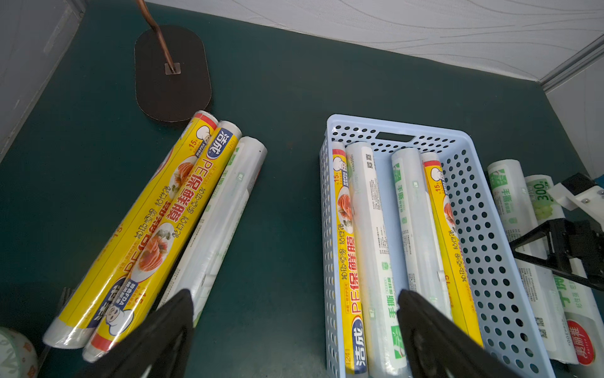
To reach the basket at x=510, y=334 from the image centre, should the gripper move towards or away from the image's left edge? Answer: Away from.
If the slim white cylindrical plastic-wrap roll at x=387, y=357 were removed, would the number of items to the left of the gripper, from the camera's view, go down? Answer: No.
